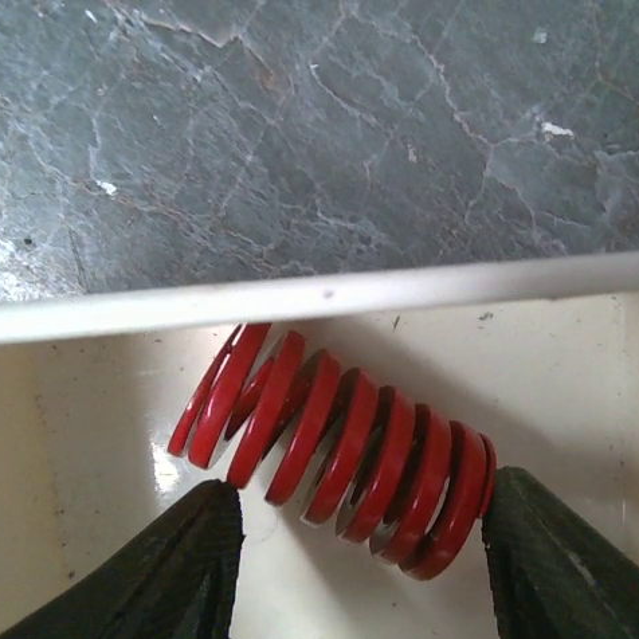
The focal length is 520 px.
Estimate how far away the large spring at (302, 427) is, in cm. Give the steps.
Real size: about 5.5 cm
Edge pixels: (204, 377), (477, 517)
Size in the image = sqrt((477 - 204)^2 + (517 - 377)^2) = 307 px
Depth = focal length * real size / size in the image = 520 * 5.5 / 307 = 9.3 cm
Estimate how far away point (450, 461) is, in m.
0.096
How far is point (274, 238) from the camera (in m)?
0.110
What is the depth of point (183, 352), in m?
0.111
